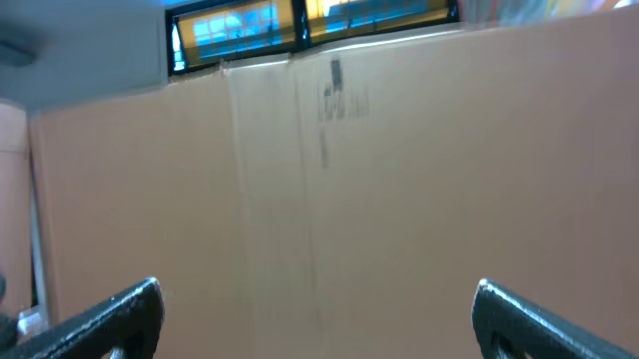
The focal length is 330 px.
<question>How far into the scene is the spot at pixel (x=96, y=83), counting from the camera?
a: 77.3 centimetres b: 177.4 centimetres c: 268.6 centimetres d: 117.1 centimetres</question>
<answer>c</answer>
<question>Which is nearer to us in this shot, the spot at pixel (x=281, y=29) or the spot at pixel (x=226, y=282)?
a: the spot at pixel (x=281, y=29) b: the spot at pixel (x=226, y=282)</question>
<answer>b</answer>
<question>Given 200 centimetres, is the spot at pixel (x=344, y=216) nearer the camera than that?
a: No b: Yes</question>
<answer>b</answer>
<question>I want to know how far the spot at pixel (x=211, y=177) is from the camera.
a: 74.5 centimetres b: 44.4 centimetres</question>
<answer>a</answer>
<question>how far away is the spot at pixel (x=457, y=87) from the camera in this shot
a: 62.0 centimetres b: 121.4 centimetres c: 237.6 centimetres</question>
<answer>a</answer>
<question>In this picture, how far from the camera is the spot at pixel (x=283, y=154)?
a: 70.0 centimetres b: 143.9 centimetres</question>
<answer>a</answer>
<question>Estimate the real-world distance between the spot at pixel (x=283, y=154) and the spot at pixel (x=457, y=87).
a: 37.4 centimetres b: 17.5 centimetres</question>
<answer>a</answer>
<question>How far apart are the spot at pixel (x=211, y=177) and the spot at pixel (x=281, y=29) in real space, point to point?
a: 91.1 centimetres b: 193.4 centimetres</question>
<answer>b</answer>
